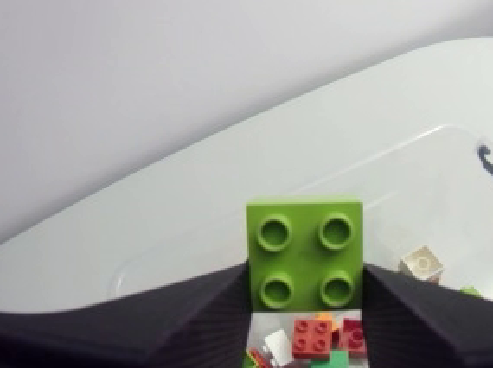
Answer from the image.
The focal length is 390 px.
Wider than 20 millimeters? I mean the green brick. Yes or no?
Answer: Yes.
How far from the camera would you say the green brick is? I need it in mm. Tell me briefly.
Answer: Its depth is about 104 millimeters.
